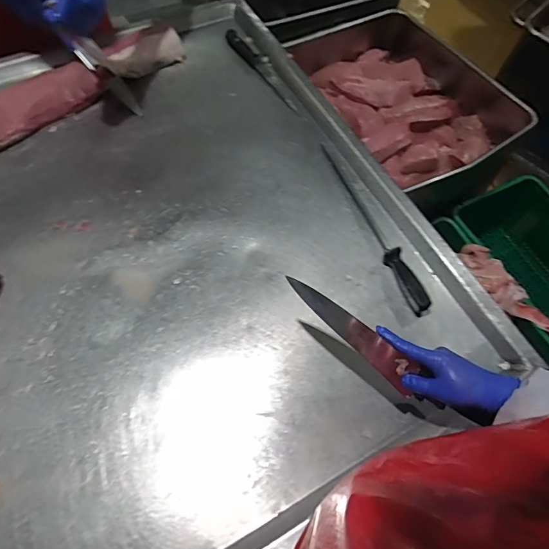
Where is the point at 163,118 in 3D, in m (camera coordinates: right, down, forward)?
(-0.249, -0.352, 0.938)

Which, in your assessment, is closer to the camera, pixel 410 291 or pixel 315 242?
pixel 410 291

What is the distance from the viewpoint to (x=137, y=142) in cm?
90.6

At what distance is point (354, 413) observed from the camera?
0.65 meters

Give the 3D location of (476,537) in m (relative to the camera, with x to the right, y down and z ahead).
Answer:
(0.121, 0.157, 0.247)

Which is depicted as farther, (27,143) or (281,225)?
(27,143)

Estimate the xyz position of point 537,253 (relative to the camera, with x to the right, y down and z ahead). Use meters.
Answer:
(1.035, -0.082, 1.599)

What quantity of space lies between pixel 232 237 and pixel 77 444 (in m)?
0.42

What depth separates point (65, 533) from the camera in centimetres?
58.5

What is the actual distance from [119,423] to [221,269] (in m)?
0.30

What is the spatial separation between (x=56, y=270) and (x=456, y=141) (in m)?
1.30

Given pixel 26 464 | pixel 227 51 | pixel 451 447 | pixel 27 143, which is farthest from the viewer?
pixel 227 51

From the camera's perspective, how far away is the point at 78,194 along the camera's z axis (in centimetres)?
84.0

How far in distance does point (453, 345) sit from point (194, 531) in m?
0.50

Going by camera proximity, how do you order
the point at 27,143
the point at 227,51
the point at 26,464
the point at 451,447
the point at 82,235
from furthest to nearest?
the point at 227,51, the point at 27,143, the point at 82,235, the point at 26,464, the point at 451,447

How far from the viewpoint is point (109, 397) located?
66.8 centimetres

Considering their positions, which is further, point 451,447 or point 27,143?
point 27,143

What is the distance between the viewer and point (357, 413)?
654mm

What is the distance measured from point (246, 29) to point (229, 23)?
0.160 feet

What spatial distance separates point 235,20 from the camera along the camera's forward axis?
106.6 cm

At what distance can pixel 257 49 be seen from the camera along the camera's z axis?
3.441 feet

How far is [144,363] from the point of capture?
0.69 meters

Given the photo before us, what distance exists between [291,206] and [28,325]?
0.52 meters
